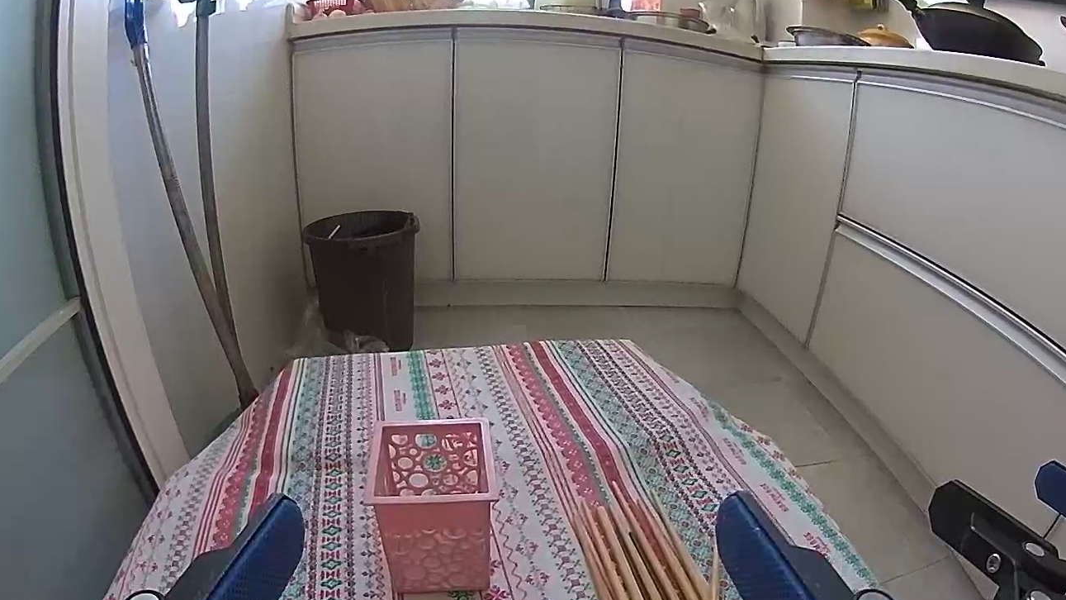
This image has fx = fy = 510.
1. Assess: is the dark bin at (x=365, y=278) too wide for a finger spread of 47 cm? Answer yes or no.
No
2. Does sliding the pink perforated holder at (x=433, y=502) across to the dark bin at (x=365, y=278) bring it closer to the camera or take it farther from the camera?
farther
3. To land on the pink perforated holder at (x=433, y=502), should the dark bin at (x=365, y=278) move up or down on screen?
down
